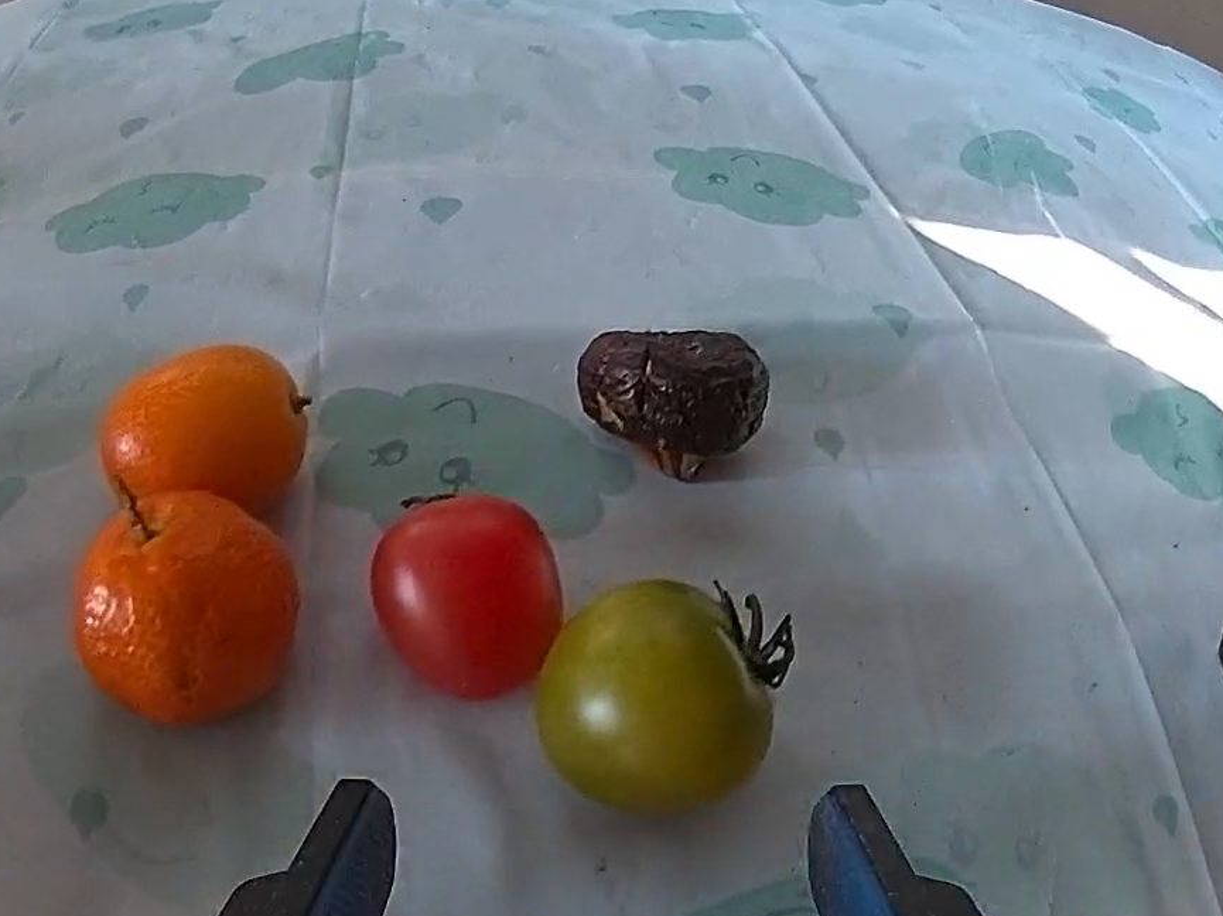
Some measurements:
Question: To grab the red tomato located at [464, 567] from the side while staying clear of the dark wrinkled fruit located at [683, 395], approach from its right or left side, camera's view?
Answer: Left

Question: If a zoomed-in crop is centered on the green tomato located at [652, 683] and I want it on the red tomato located at [464, 567] instead, which way do I slide the crop, left or right?
Answer: Left

